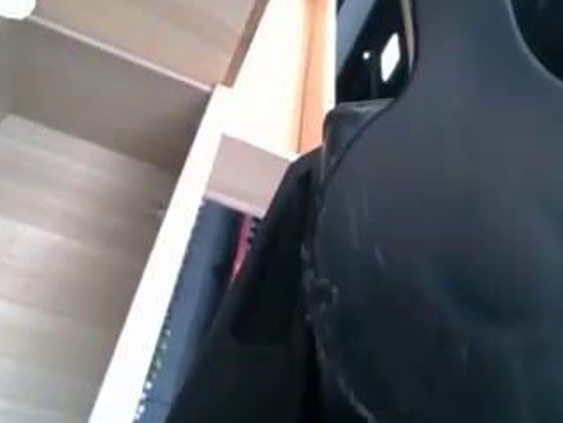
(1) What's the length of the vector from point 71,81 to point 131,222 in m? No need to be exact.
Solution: 0.20 m
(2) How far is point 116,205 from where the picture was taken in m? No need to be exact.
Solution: 0.75 m
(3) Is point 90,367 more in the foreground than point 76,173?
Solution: Yes
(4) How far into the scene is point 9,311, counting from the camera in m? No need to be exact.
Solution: 0.59 m
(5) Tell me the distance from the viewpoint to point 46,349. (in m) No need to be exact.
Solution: 0.58 m
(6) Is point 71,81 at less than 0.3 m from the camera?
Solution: No
